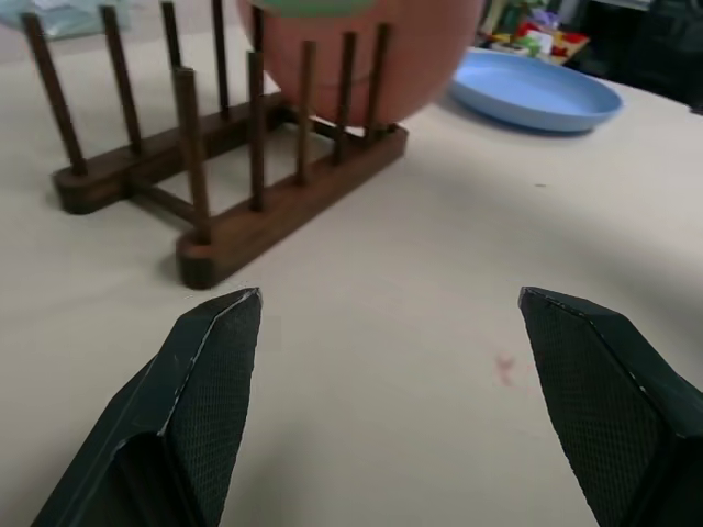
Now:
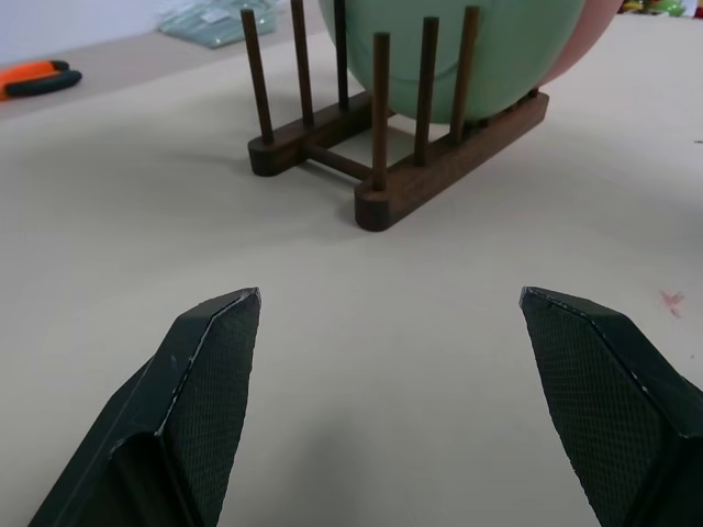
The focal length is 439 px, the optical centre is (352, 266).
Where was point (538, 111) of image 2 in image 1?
[396, 147]
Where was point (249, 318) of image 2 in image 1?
on the gripper
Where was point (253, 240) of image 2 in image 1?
[40, 306]
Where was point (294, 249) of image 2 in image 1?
[94, 317]
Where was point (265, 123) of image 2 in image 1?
[73, 152]
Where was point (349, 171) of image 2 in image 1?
[180, 213]
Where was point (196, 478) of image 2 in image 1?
on the gripper
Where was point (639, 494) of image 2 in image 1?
on the gripper
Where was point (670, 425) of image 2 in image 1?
on the gripper
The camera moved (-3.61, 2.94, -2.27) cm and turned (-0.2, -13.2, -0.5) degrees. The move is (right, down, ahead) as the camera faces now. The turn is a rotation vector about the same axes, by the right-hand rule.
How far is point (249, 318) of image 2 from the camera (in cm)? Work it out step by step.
Same point in image 1: it moves with the camera, so can't triangulate
Depth by eye ≈ 9.7 cm
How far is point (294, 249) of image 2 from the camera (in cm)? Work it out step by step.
Same point in image 1: (94, 317)
Lens distortion: small
Corrected for the turn = (94, 317) rotated by (0.2, 13.2, 0.5) degrees = (215, 309)
Shift in x = 215 − 294 = -79 px
Pixels from centre = 215 − 352 = -137 px
Depth = (focal length × move right − pixels from centre × move ahead) ÷ shift = (439 × (-3.61) − (-137) × (-2.27)) ÷ (-79) = (-1584.79 − 310.99) ÷ (-79) = -1895.78 ÷ (-79) = 24.0 cm
